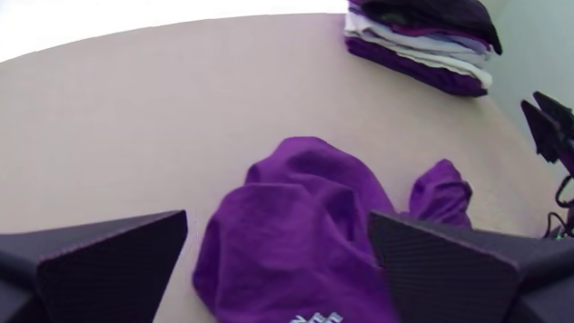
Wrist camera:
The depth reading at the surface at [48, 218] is 0.245 m.
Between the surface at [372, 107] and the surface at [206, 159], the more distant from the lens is the surface at [372, 107].
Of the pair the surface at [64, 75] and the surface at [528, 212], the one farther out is the surface at [528, 212].
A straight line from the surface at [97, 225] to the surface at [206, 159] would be 0.280 m long.
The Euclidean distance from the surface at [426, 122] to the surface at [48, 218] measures 0.565 m.
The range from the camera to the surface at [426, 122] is 0.509 m.
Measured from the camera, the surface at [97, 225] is 0.069 m away.
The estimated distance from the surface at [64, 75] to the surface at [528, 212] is 0.810 m.
